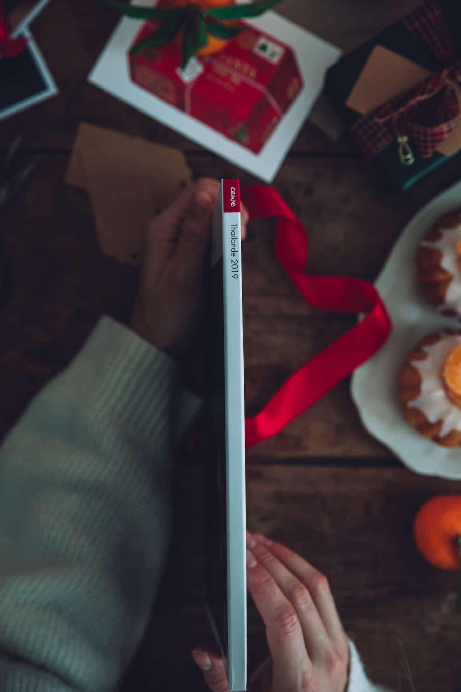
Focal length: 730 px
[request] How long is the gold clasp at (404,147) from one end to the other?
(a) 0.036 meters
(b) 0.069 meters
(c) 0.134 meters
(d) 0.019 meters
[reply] a
